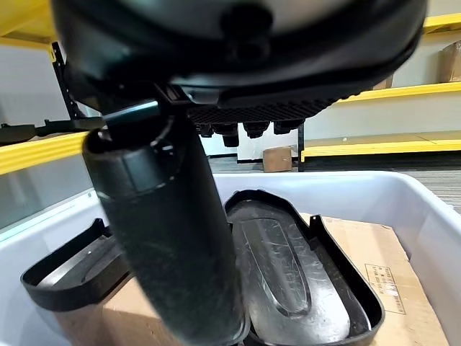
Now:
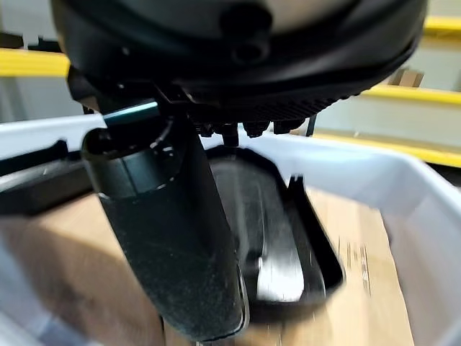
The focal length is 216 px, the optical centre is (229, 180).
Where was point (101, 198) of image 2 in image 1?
on the gripper
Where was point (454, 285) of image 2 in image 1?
out of view
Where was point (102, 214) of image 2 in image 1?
hidden
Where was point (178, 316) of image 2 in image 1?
on the gripper
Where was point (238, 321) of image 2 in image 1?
on the gripper
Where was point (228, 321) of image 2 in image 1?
on the gripper
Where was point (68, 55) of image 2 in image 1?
on the gripper
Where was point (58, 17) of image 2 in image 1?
on the gripper
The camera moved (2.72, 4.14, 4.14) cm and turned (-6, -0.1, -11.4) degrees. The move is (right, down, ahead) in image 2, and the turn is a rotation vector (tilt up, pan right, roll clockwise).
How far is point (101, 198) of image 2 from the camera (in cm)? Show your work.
Match in image 1: it moves with the camera, so can't triangulate
Depth ≈ 6.3 cm
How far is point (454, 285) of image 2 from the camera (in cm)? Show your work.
Match in image 1: out of view, so can't triangulate
Depth ≈ 12.9 cm
